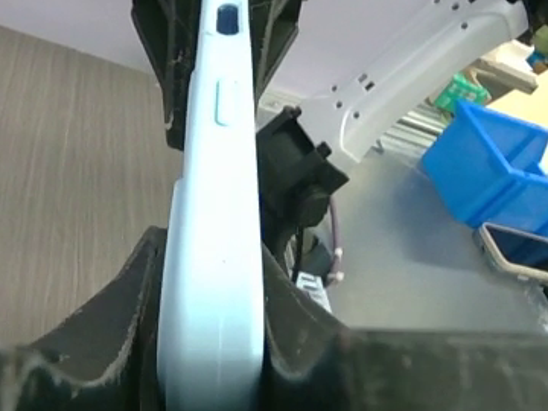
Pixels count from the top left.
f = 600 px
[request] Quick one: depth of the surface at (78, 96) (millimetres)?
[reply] around 648 mm
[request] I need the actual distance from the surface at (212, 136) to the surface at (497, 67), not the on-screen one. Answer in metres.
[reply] around 1.408 m
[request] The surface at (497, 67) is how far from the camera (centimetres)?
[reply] around 137.8 cm
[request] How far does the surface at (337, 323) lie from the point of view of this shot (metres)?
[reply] around 0.090 m
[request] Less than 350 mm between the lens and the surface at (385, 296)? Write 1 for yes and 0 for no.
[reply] 0
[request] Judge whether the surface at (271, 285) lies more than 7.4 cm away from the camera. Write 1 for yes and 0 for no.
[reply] 1
